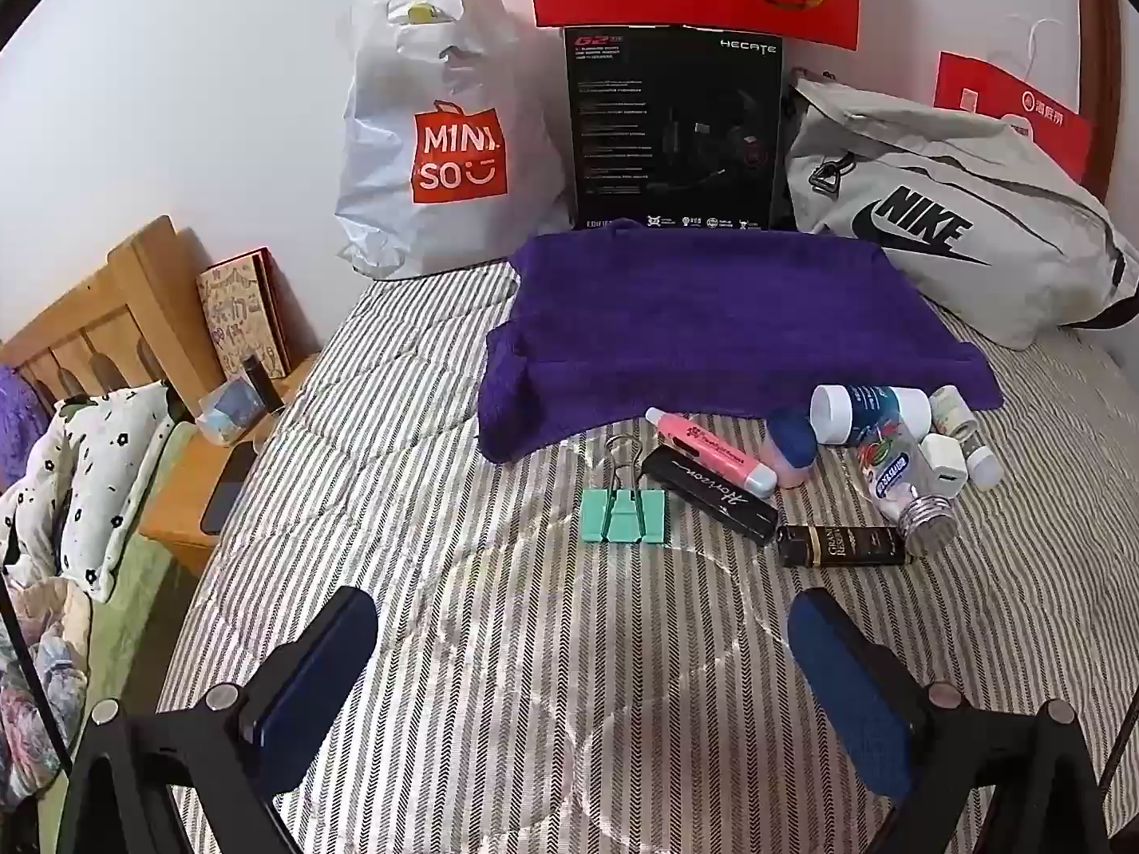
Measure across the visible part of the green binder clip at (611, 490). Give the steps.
Physical size ≈ 3.9 cm
Endpoints: (583, 490), (658, 490)
Apparent size = 658 - 583 = 75 px
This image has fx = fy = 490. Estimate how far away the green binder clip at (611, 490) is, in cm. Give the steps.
Distance = focal length × physical size / apparent size = 490 × 3.9 / 75 = 25.5 cm
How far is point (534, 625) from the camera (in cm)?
21.5
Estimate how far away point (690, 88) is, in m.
0.366
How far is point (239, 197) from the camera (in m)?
0.533
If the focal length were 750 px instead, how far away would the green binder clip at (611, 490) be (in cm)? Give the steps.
Distance = focal length × physical size / apparent size = 750 × 3.9 / 75 = 39.0 cm
